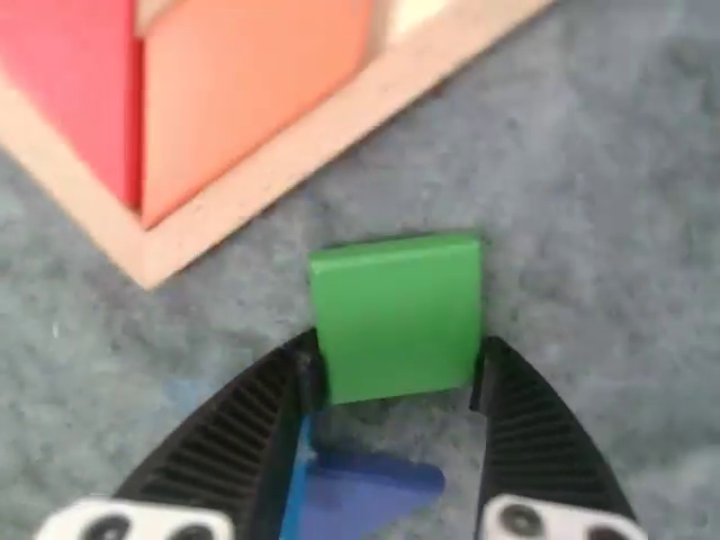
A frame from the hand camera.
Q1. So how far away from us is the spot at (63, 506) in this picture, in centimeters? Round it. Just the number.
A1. 13

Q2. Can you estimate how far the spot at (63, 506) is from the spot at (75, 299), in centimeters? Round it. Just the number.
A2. 6

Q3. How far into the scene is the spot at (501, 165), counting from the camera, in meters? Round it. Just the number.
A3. 0.11

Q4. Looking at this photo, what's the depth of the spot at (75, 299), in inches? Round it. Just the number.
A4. 4

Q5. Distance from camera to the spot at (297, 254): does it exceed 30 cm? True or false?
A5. False.

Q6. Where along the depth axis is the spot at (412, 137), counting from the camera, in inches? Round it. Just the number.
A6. 4

